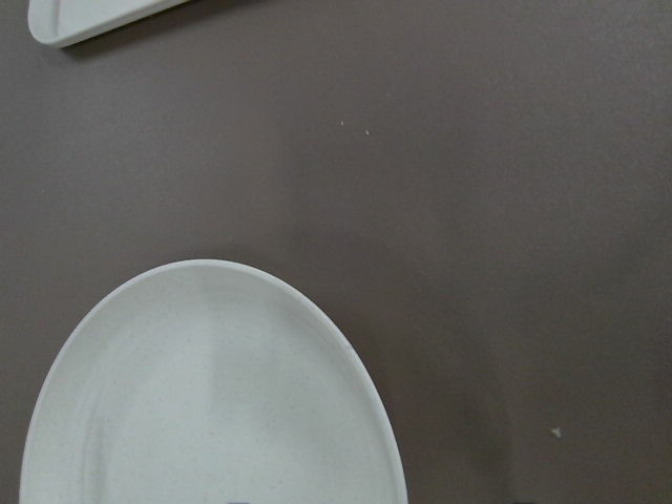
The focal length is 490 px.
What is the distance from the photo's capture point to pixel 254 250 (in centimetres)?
24.3

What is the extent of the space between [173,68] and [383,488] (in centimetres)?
25.2

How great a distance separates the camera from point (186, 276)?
22.4 centimetres

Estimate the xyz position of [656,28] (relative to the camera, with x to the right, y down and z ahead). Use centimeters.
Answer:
(12.5, -8.7, 18.9)

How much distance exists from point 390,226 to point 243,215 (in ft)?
0.260

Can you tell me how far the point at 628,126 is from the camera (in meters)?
0.187

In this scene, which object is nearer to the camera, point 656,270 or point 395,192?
point 656,270

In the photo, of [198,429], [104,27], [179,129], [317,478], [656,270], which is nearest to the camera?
[656,270]

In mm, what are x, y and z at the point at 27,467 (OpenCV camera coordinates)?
(-157, 110, 245)

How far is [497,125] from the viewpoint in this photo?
207 millimetres

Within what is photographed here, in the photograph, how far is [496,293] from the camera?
0.194 metres

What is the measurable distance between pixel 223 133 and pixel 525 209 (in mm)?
161

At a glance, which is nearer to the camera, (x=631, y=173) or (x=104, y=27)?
(x=631, y=173)

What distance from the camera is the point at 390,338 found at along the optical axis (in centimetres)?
20.7

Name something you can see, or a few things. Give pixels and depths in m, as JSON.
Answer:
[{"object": "plate", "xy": [210, 400], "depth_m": 0.230}]

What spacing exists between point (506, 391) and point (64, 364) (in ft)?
0.689

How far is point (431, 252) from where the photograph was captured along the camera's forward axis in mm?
208

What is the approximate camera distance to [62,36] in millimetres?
318
